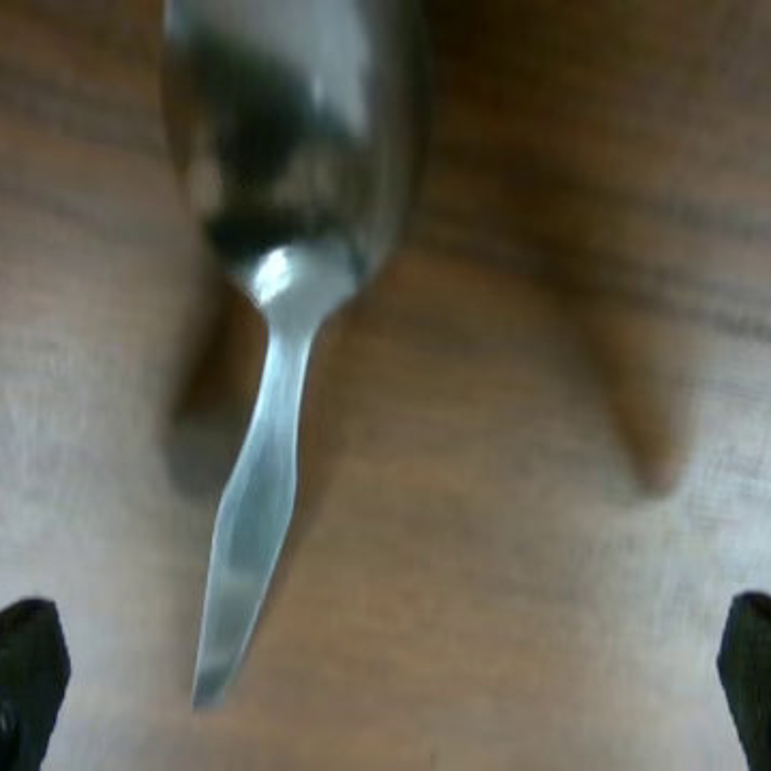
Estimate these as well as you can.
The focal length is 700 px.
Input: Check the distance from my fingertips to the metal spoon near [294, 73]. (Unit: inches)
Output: 2.8
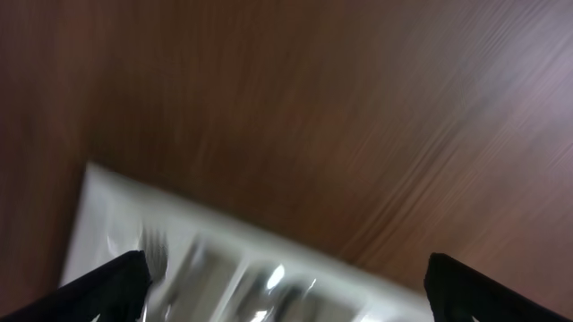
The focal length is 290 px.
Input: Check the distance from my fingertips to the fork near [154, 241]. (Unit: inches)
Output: 8.5
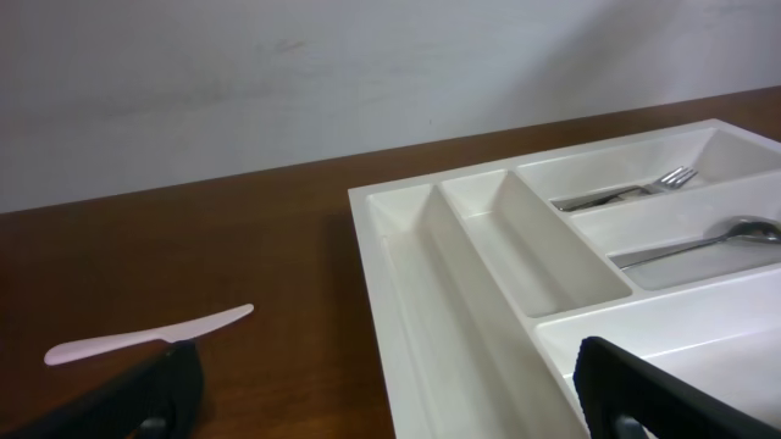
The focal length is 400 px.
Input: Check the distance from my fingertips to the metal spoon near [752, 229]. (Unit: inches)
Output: 16.2
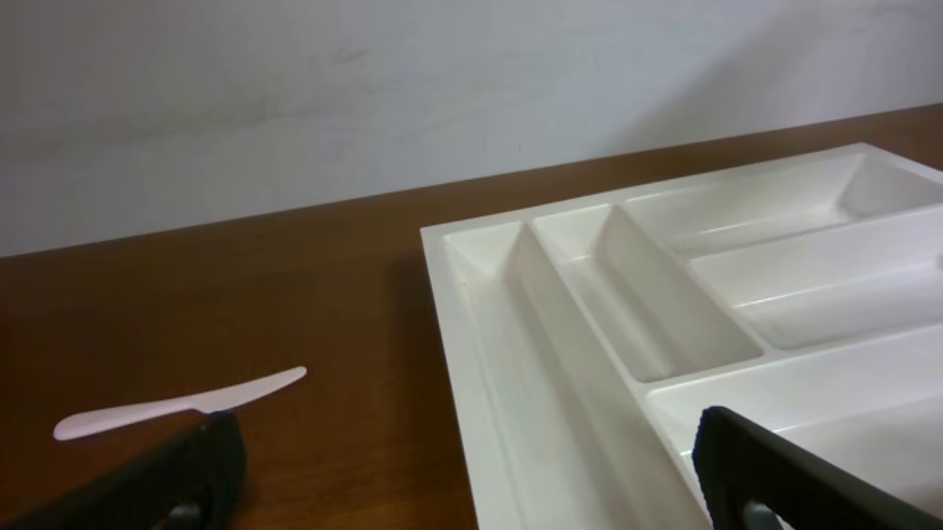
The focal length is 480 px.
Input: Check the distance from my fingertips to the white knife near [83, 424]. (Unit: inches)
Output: 14.8
